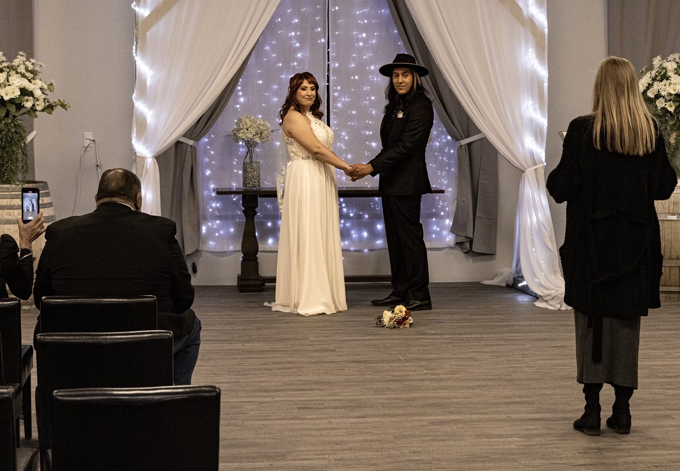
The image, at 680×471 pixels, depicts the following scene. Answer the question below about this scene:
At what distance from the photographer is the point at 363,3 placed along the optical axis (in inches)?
307

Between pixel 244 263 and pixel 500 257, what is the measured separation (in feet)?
6.70

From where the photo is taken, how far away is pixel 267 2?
696 centimetres

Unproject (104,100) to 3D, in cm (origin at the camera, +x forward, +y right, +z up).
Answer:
(755, -176, 101)

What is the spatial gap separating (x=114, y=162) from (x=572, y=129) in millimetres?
4543

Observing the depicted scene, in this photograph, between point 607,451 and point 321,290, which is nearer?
point 607,451

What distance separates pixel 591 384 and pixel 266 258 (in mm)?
4196

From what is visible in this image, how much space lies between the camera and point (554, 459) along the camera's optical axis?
11.9ft

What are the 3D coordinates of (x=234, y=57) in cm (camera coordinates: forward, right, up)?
(692, -73, 122)

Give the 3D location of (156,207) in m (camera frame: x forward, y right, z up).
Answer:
(6.90, -1.25, 0.19)

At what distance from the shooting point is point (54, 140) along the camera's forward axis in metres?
7.55

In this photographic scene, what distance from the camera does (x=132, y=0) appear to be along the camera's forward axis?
24.6 feet

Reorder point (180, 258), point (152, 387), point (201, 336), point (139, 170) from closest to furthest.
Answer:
point (152, 387), point (180, 258), point (201, 336), point (139, 170)

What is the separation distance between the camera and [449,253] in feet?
26.1

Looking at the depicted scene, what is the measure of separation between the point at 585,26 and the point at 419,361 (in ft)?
12.7

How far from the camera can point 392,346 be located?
5.55 meters

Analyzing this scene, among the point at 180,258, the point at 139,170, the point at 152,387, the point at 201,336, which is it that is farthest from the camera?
the point at 139,170

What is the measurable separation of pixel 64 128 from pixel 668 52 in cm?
467

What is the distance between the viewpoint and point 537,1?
23.4ft

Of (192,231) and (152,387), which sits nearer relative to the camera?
(152,387)

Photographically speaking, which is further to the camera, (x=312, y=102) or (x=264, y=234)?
(x=264, y=234)

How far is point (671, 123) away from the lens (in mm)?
6987

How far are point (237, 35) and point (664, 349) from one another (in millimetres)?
3477
